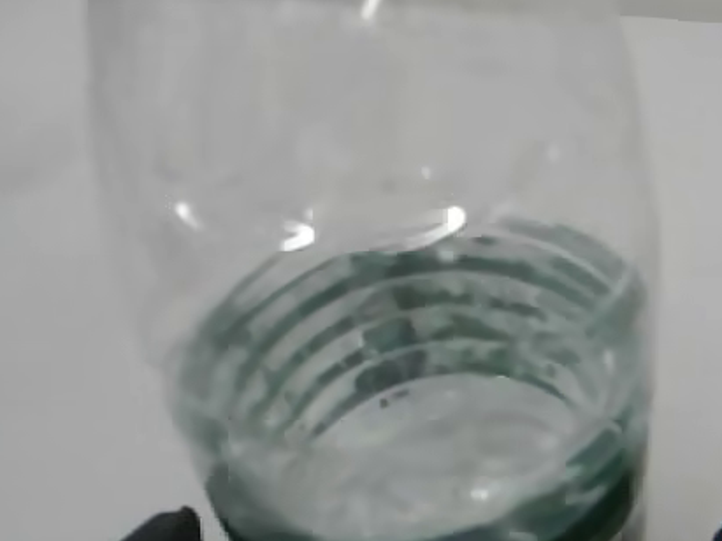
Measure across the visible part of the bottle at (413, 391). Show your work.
Actual span ≈ 13.5 cm
Endpoints: (167, 391), (650, 391)
Span in pixels = 650 - 167 = 483 px
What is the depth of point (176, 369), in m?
0.26
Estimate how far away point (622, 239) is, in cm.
27.8
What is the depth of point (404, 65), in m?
0.41
